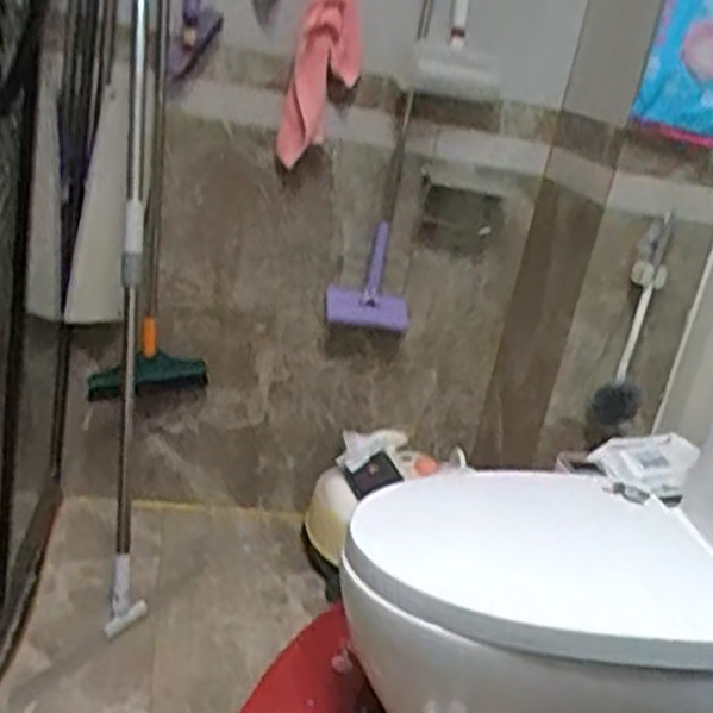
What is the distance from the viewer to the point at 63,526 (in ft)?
5.677

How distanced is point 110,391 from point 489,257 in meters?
0.744

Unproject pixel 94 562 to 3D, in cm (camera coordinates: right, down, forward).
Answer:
(-48.5, 38.2, 169.4)

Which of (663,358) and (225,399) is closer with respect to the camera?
(663,358)

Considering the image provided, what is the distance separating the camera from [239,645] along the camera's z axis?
150.7 centimetres

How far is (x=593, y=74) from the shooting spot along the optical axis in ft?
5.157

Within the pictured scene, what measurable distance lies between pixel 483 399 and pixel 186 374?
0.590m

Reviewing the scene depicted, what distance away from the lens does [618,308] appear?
1493 mm

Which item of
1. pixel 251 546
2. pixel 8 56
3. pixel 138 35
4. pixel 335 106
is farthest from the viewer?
pixel 251 546

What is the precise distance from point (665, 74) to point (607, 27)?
0.289 m

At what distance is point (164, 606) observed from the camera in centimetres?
153.3

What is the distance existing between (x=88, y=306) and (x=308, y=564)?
62.5cm

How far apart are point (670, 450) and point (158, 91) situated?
0.986m

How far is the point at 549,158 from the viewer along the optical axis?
1.638 metres

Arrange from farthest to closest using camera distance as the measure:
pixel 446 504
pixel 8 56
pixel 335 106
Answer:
1. pixel 335 106
2. pixel 446 504
3. pixel 8 56

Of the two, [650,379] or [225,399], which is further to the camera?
[225,399]

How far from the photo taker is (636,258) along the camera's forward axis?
4.745 ft

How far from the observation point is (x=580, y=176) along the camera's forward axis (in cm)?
166.8

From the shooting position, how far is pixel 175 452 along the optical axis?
1.820m

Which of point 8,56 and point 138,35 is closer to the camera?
point 8,56

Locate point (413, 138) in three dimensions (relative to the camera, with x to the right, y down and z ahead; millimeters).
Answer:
(96, -366, 1550)

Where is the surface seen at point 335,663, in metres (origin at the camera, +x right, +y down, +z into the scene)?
(-0.030, 0.428, 1.259)

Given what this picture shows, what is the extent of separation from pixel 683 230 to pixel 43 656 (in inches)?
47.09
